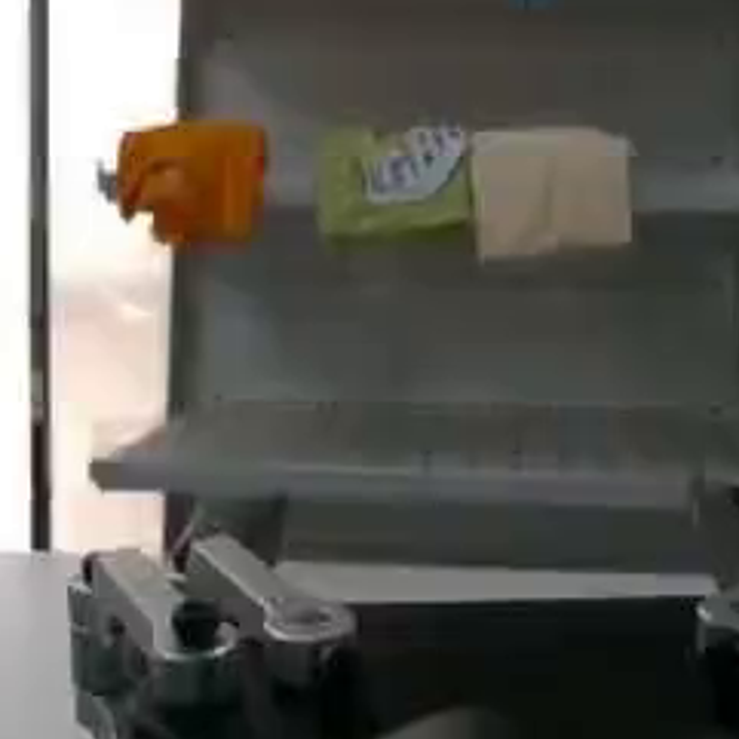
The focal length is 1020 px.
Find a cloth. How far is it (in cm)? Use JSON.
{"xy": [553, 176], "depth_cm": 123.3}
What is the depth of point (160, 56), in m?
1.83
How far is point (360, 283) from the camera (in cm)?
162.5
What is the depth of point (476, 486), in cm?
124.2
